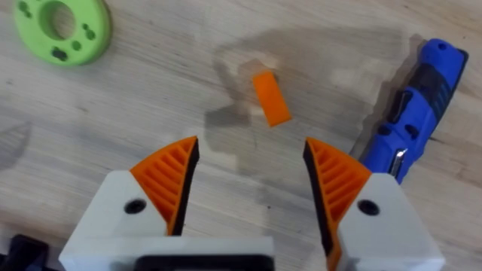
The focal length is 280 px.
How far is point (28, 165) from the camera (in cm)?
33.6
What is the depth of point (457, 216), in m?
0.353
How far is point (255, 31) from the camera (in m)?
0.289
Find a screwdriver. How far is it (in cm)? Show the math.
Pixel: (410, 120)
Edges: (394, 98), (438, 122)
Size in pixels = √((438 - 394)² + (122 - 98)²) = 50 px
Actual size ≈ 4.9 cm
Distance from the camera = focal length · actual size / size in pixels = 280 · 4.9 / 50 = 27.4 cm
